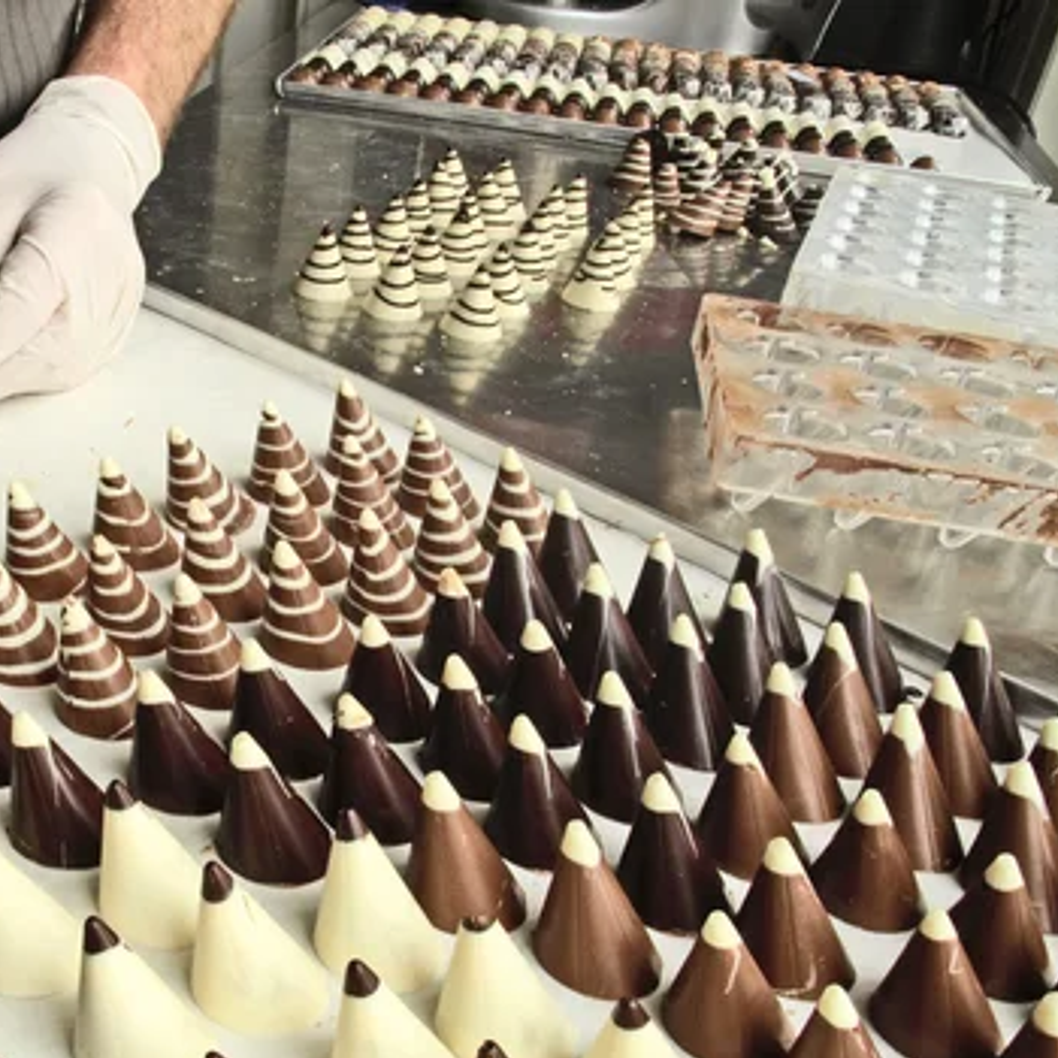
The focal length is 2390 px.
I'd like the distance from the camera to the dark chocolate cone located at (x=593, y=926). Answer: around 61.9 cm
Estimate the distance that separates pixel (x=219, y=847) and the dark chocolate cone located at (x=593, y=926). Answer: around 10.9 cm
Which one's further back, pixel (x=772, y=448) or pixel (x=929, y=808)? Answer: pixel (x=772, y=448)
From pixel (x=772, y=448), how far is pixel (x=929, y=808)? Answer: around 20.5 cm
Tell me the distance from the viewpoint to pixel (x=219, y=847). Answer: around 66.7 cm
